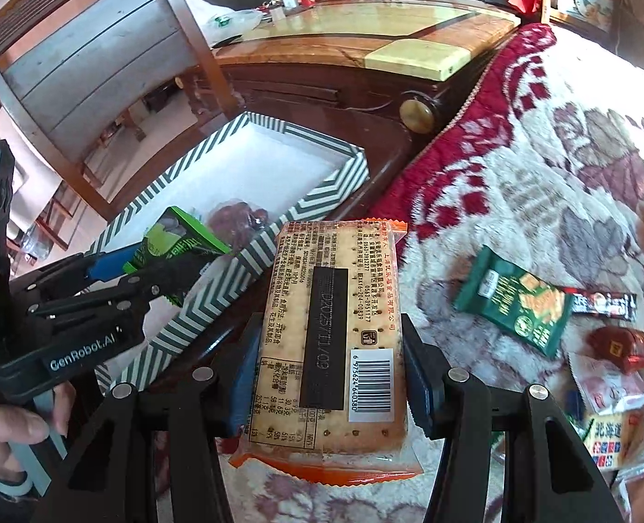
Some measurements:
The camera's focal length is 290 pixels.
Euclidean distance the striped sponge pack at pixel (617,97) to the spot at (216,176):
No striped sponge pack in view.
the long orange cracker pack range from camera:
105 mm.
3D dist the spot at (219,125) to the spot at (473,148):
411 mm.
